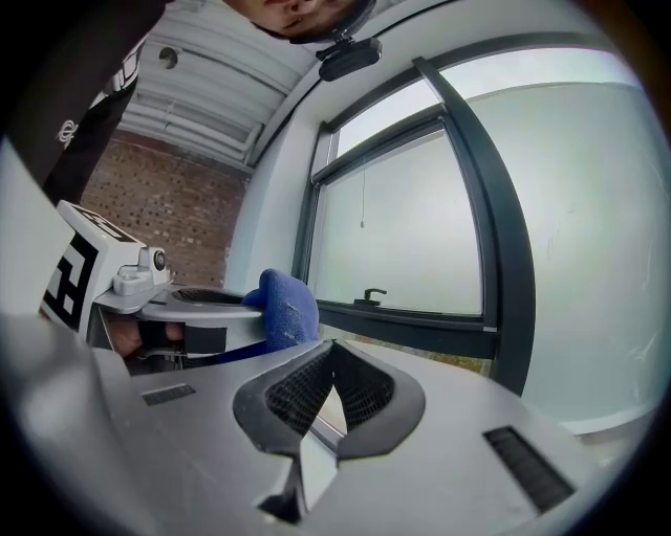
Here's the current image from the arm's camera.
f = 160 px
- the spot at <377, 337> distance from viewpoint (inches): 20
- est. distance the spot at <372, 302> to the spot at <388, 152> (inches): 25
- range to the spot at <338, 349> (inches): 4
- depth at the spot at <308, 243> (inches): 34
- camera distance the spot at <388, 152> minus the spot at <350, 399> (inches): 20
